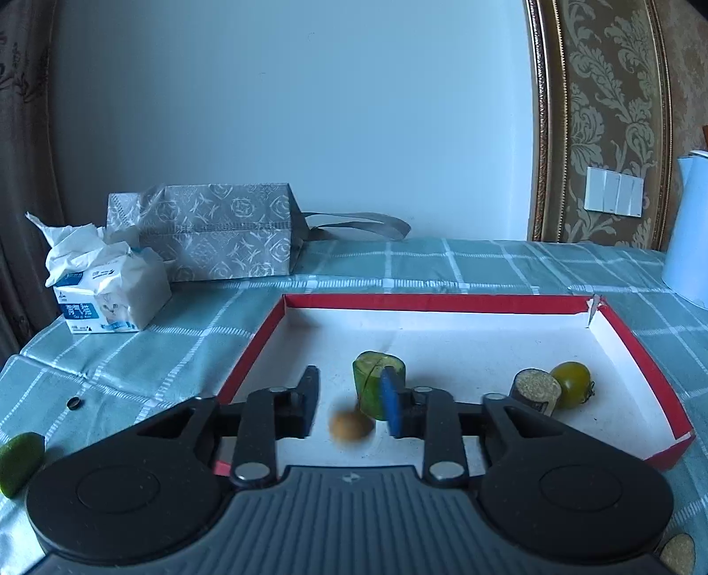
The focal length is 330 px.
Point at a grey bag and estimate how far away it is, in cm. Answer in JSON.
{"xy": [215, 232], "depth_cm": 40.6}
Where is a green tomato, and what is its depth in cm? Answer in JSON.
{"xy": [571, 374], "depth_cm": 18.8}
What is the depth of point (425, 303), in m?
0.298
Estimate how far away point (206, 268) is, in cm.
40.6
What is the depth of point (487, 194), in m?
0.637
